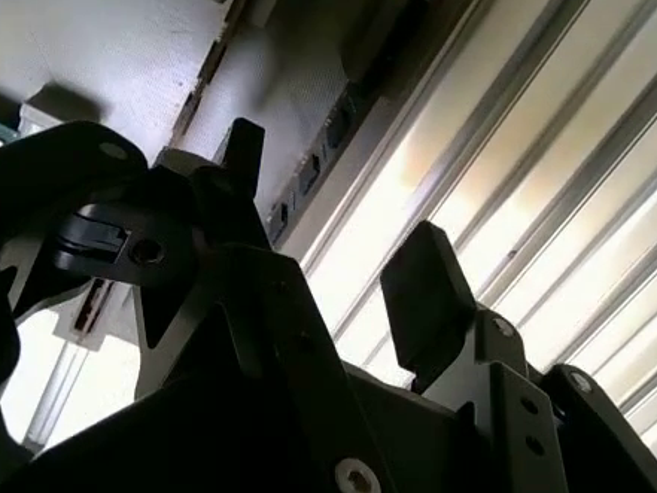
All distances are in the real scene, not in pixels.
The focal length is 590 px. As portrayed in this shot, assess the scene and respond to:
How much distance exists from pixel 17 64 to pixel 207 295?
0.10m

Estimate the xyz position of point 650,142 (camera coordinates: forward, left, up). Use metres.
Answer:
(0.179, -0.097, 0.032)

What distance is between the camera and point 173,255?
0.11 metres

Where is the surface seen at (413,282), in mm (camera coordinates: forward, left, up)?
(144, -20, -9)

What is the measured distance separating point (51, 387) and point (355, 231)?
133 mm

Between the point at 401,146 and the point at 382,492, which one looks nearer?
the point at 382,492

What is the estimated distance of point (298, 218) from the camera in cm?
16.4

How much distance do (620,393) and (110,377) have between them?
0.20 metres

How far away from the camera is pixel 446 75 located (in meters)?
0.17

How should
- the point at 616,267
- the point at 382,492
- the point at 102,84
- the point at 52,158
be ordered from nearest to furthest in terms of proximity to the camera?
1. the point at 382,492
2. the point at 52,158
3. the point at 102,84
4. the point at 616,267

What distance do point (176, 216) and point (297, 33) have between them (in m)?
0.07

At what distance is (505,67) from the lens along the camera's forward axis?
166 millimetres

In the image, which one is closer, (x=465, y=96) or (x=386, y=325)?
(x=465, y=96)

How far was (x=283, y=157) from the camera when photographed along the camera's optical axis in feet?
0.55

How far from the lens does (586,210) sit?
0.19 meters

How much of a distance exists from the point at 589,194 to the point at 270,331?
0.14 metres

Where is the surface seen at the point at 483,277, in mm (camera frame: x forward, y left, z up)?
(204, -53, -11)

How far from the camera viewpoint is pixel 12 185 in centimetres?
8.5

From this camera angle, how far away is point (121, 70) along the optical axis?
0.508ft

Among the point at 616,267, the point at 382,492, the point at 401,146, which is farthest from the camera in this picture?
the point at 616,267

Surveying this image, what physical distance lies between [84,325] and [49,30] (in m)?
0.08

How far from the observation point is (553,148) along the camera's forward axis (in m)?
0.18
